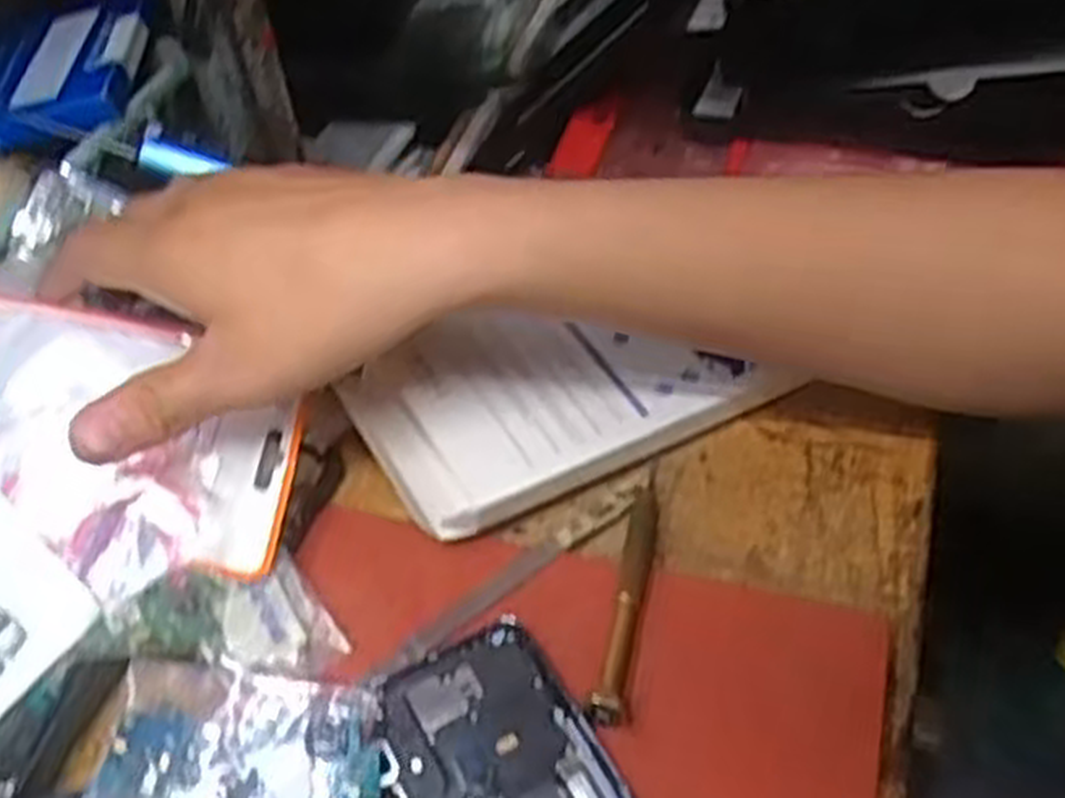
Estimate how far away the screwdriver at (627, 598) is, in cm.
39.1
